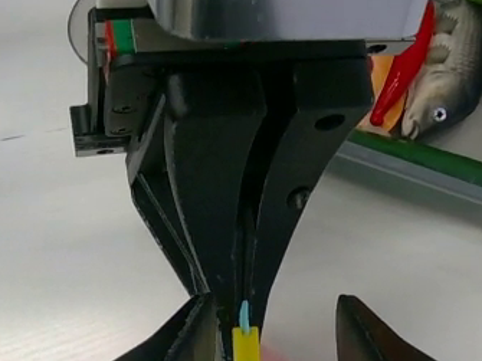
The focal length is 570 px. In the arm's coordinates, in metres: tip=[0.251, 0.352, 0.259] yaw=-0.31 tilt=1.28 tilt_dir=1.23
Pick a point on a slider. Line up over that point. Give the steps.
Slider: pixel (245, 348)
Going straight down, the gripper lands at: (263, 343)
Error right in the image ≈ -0.007 m
Error up in the image ≈ -0.002 m
Image right, in the arm's axes = (cos(yaw), sin(yaw)) = (cos(-0.31), sin(-0.31)) = (0.952, -0.305)
Image up, in the arm's axes = (-sin(yaw), cos(yaw)) = (0.305, 0.952)
Move = error right · image right + error up · image up = -0.007 · (0.952, -0.305) + (-0.002) · (0.305, 0.952) = (-0.007, 0.000) m
Goal = tip + move = (0.251, 0.352) + (-0.007, 0.000) = (0.244, 0.352) m
Distance to move = √((-0.007)² + 0.000²) = 0.007 m
Lined up before the move (within 0.02 m)? 0.007 < 0.02, so yes
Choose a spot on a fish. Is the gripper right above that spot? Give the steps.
Fish: pixel (448, 87)
Going straight down, the gripper lands at: (263, 343)
Error right in the image ≈ 0.149 m
Error up in the image ≈ 0.230 m
Image right, in the arm's axes = (cos(yaw), sin(yaw)) = (cos(-0.31), sin(-0.31)) = (0.952, -0.305)
Image up, in the arm's axes = (-sin(yaw), cos(yaw)) = (0.305, 0.952)
Move = error right · image right + error up · image up = 0.149 · (0.952, -0.305) + 0.230 · (0.305, 0.952) = (0.212, 0.174) m
Goal = tip + move = (0.251, 0.352) + (0.212, 0.174) = (0.463, 0.526) m
Distance to move = √(0.212² + 0.174²) = 0.274 m
Lined up (within 0.02 m)? 0.274 ≥ 0.02, so no
